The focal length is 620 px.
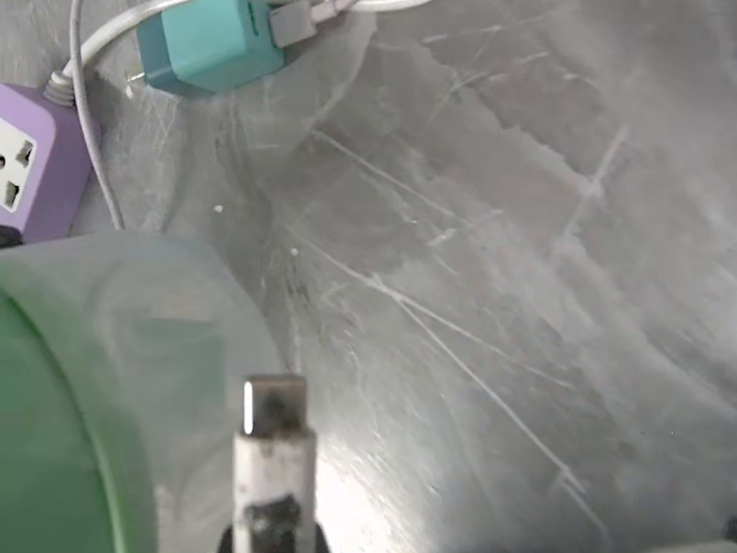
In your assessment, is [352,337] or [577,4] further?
[352,337]

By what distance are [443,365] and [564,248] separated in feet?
0.192

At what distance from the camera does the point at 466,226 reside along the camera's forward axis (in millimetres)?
240

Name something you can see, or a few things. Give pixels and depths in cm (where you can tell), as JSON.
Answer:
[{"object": "white USB-C plug", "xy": [274, 425]}, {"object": "purple power strip", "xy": [17, 160], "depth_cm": 25.2}, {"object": "teal plug adapter", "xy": [210, 40], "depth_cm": 21.4}]

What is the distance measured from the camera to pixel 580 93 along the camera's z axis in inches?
8.93

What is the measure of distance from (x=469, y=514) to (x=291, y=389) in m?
0.192

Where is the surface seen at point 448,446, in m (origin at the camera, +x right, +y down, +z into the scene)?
(0.028, 0.058, 0.250)

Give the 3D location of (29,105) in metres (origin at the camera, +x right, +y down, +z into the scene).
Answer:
(-0.151, -0.071, 0.248)

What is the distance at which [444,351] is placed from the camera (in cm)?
24.6

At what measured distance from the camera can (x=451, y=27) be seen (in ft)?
0.767

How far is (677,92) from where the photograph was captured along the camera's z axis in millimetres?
220

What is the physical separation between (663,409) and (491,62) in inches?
4.87

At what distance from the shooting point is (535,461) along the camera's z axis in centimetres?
24.3

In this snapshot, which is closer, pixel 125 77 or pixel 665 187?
pixel 665 187

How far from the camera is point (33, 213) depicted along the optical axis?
25.5cm

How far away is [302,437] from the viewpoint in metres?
0.076

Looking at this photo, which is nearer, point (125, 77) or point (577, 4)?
point (577, 4)

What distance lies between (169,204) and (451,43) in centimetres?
13.6
